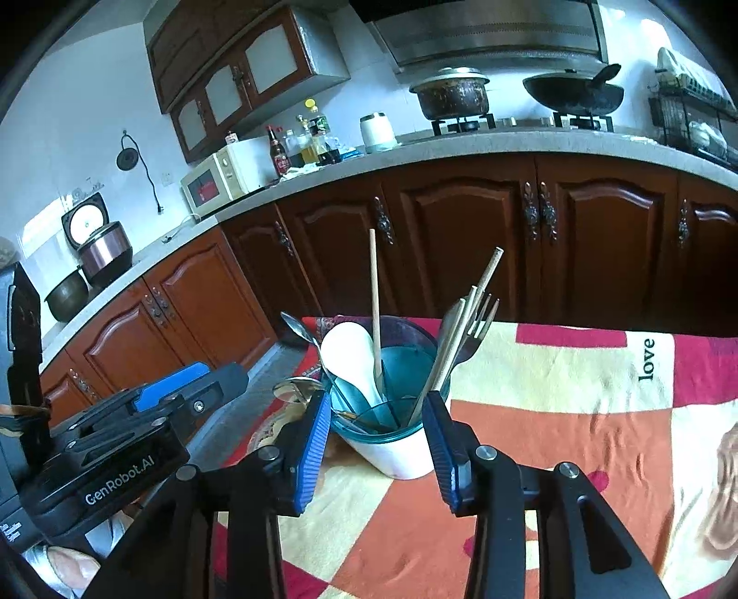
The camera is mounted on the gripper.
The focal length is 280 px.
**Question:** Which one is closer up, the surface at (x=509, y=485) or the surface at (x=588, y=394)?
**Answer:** surface at (x=509, y=485)

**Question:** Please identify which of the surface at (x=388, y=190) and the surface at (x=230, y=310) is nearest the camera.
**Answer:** surface at (x=388, y=190)

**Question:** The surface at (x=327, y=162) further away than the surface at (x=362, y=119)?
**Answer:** Yes.

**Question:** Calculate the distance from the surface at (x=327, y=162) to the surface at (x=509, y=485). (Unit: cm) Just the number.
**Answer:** 107.2

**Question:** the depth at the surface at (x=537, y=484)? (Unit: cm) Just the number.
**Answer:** 6.6

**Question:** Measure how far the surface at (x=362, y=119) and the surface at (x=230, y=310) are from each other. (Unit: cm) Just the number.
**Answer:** 96.0

